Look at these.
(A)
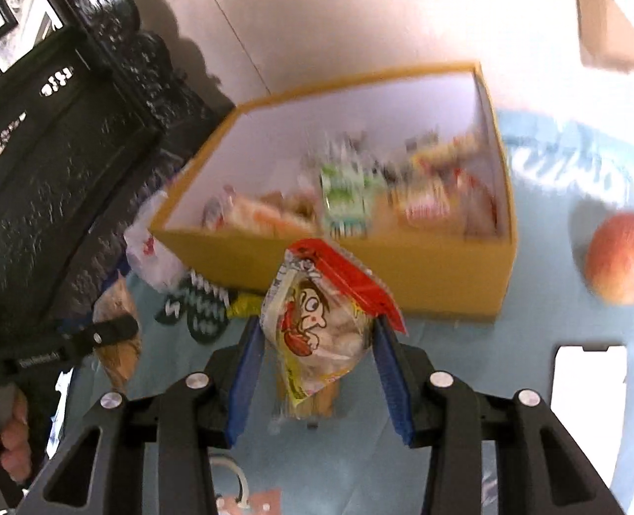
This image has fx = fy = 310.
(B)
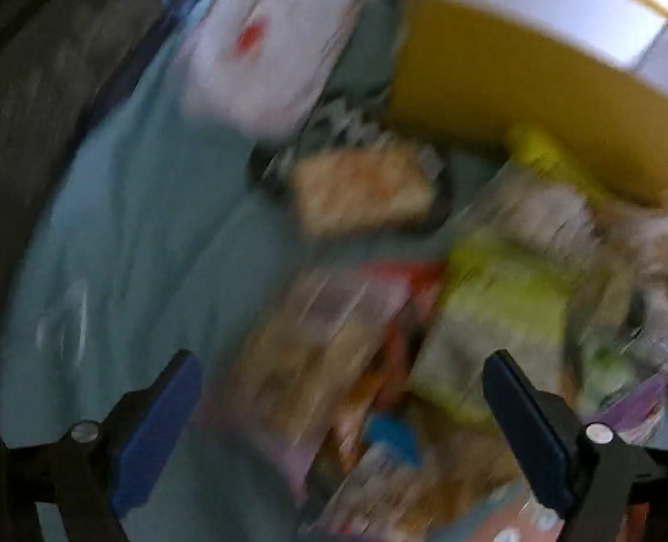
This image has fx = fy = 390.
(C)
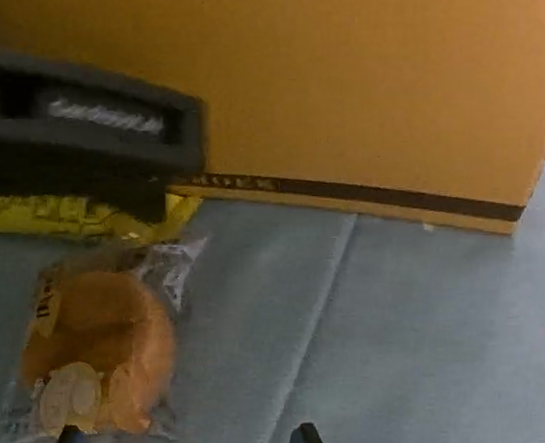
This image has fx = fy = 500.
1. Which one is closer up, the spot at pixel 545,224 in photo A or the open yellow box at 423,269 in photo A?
It looks like the open yellow box at 423,269 in photo A is nearer.
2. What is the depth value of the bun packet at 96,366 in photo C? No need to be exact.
It's 128 mm away.
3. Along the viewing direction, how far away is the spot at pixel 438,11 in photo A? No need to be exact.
246 mm, roughly.
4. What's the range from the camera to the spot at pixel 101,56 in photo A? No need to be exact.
Depth: 339 mm.
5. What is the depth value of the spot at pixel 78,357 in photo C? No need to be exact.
Depth: 133 mm.
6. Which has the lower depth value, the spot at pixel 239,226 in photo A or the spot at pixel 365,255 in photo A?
The spot at pixel 365,255 in photo A.
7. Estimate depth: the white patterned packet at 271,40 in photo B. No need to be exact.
218 mm or so.
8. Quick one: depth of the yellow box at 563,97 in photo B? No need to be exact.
Somewhere near 187 mm.
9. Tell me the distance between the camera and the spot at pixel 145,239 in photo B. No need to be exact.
Close to 221 mm.
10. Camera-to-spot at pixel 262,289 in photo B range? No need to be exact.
218 mm from the camera.
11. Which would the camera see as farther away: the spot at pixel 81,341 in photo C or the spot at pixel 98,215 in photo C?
The spot at pixel 98,215 in photo C lies farther out.
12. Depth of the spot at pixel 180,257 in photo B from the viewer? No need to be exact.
219 mm or so.
